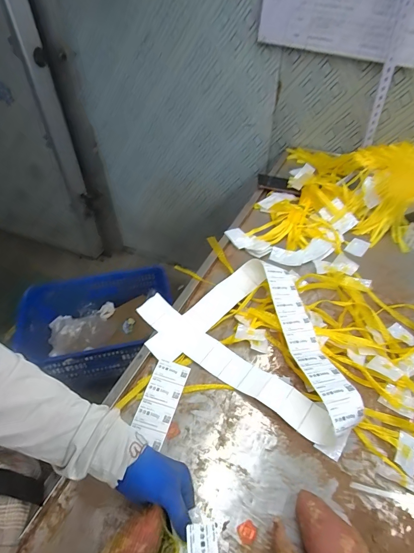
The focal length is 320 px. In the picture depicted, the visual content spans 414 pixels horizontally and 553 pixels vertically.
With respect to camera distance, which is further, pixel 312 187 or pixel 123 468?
pixel 312 187

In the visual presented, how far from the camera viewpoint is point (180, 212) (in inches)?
64.27

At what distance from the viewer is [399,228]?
0.837 metres

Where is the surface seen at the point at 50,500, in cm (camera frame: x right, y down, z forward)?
(-21.5, 31.1, 44.4)

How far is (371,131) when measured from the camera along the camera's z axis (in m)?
1.124

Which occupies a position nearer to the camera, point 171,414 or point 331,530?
point 331,530

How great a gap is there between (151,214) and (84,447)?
1.439 m

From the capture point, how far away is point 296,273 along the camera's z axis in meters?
0.746

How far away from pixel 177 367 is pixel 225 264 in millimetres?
287

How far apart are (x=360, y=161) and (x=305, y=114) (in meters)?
0.366

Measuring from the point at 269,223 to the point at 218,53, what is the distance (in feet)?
2.392

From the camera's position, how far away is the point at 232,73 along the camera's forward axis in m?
1.224

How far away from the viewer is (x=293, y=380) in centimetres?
56.2

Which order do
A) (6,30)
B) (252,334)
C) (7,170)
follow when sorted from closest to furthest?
(252,334) → (6,30) → (7,170)

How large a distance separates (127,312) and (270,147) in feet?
3.063

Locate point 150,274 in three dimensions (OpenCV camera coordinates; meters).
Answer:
(-0.258, -0.004, 1.526)

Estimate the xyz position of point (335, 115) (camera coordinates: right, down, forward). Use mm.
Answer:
(464, -571, 1153)

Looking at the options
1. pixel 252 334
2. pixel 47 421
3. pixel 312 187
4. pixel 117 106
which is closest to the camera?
pixel 47 421

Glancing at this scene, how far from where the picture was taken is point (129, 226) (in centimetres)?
182.8

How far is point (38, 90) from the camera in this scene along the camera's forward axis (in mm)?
1364

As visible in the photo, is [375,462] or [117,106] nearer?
[375,462]

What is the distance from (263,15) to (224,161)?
507mm

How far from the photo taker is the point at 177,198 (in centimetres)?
159.7
